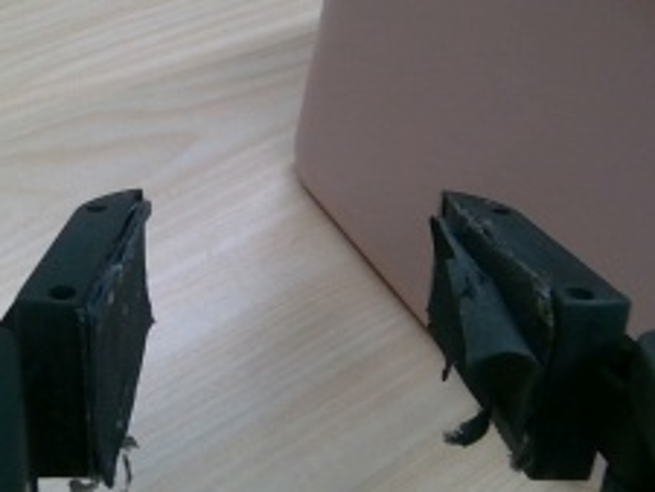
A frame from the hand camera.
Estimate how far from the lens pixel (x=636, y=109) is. 0.125 metres
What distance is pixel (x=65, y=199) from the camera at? 0.201 metres
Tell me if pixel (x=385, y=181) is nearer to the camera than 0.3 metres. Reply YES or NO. YES
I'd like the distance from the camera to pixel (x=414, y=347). 0.198 metres
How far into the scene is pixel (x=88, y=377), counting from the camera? 0.072 metres
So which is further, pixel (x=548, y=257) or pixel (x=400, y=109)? pixel (x=400, y=109)
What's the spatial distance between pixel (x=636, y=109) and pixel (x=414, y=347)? 0.098 metres
